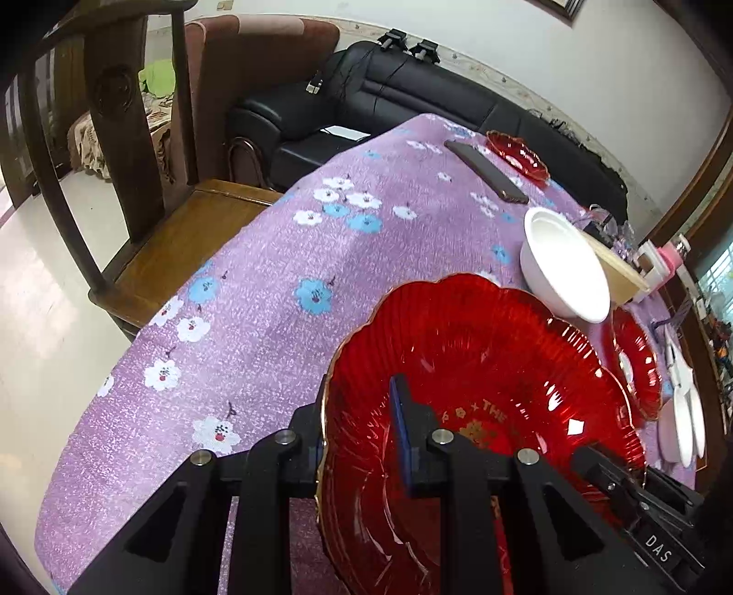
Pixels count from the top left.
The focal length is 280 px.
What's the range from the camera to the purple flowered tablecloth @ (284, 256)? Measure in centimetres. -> 16.7
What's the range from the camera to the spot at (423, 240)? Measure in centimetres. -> 21.8
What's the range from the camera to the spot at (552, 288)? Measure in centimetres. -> 19.7
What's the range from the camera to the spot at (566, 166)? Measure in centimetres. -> 103.8
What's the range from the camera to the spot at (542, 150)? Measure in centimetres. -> 104.1
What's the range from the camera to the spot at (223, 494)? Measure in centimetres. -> 6.0
